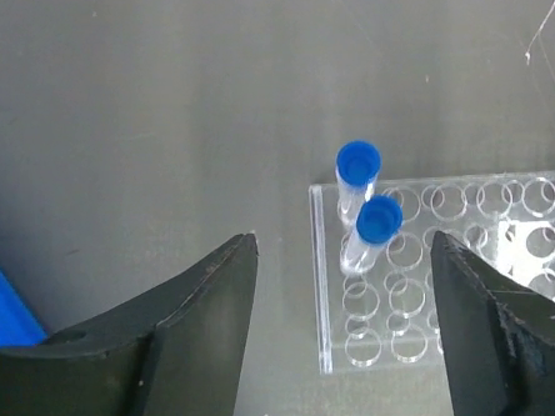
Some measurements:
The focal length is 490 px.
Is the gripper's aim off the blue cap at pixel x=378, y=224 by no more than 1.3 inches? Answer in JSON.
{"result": true}
